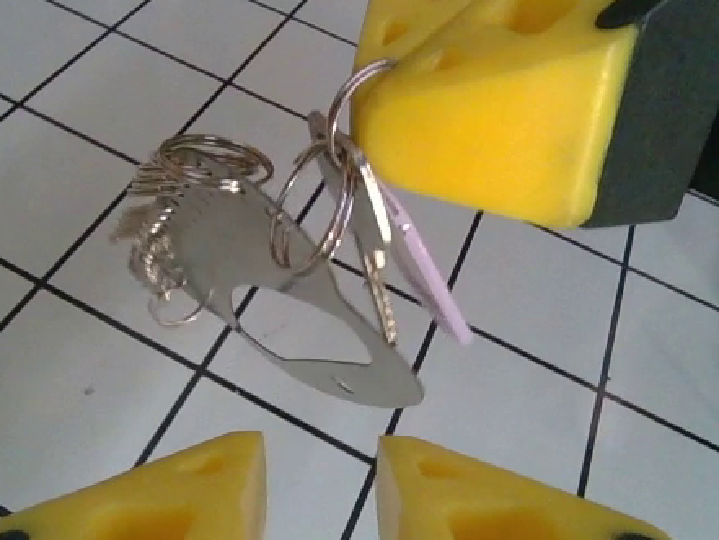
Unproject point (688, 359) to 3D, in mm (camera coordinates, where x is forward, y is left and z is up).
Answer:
(406, -198, -53)

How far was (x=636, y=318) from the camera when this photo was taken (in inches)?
16.27

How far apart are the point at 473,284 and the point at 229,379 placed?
0.16 meters

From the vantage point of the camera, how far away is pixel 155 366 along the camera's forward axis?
1.069 ft

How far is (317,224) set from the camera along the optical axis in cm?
40.0

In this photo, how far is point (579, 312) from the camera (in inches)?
16.01

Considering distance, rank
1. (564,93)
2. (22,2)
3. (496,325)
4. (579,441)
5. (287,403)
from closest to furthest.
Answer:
(564,93)
(287,403)
(579,441)
(496,325)
(22,2)

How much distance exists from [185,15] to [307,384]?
0.32 m

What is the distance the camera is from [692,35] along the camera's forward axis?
0.316 ft

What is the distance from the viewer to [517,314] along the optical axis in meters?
0.40

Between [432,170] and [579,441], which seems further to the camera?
[579,441]

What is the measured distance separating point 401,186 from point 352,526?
0.24 m

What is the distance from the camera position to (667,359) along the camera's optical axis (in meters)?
0.40

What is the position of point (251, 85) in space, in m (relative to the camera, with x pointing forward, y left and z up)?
(0.456, 0.078, 0.133)

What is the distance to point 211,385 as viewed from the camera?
12.85 inches

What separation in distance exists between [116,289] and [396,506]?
0.983ft

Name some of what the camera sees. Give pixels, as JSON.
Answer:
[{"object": "keyring", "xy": [318, 361]}, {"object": "brassy key", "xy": [374, 279]}]

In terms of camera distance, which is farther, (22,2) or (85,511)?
(22,2)
